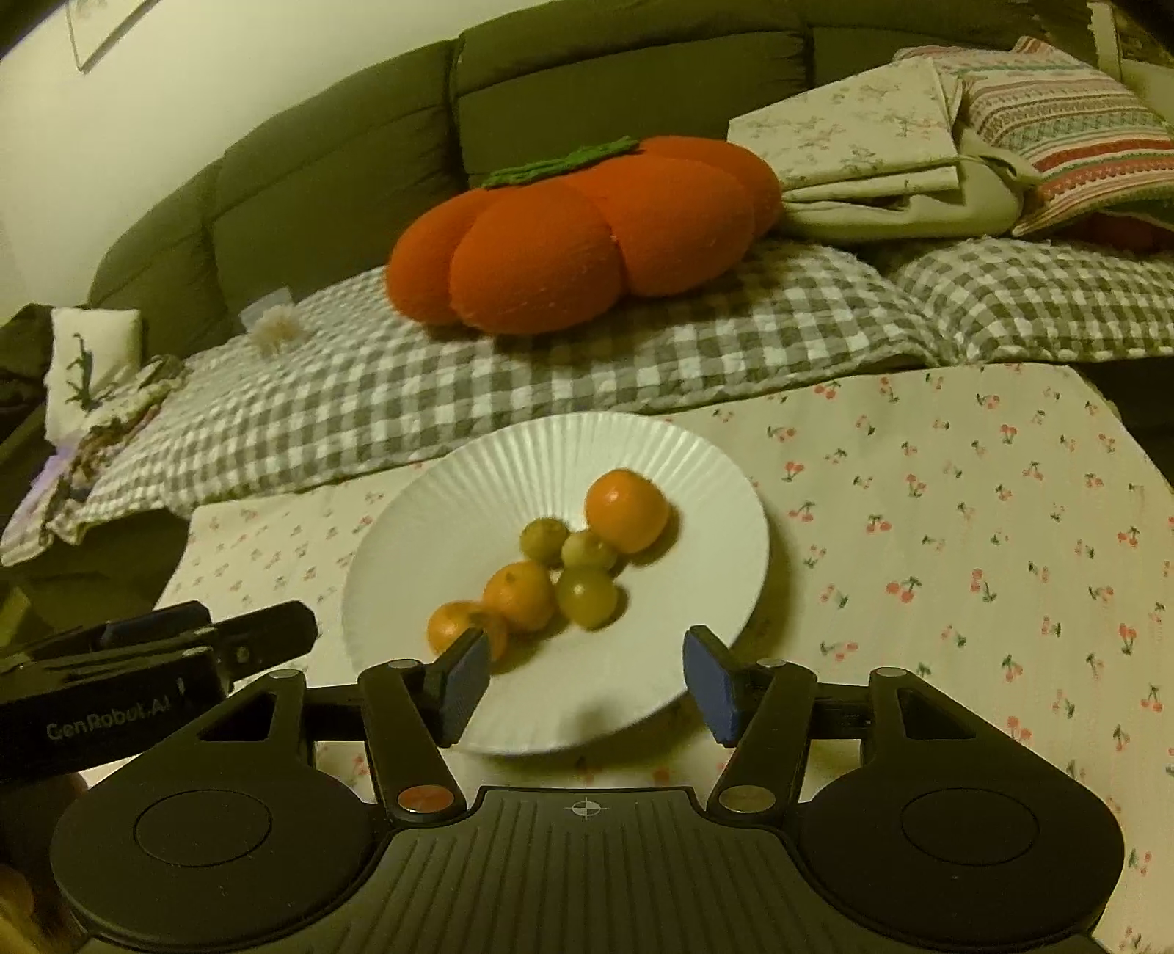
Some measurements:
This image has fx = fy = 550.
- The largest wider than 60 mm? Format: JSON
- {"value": false}
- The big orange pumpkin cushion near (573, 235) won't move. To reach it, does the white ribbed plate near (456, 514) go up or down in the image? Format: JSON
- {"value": "up"}
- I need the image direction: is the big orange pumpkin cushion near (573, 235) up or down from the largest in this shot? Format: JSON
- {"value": "up"}
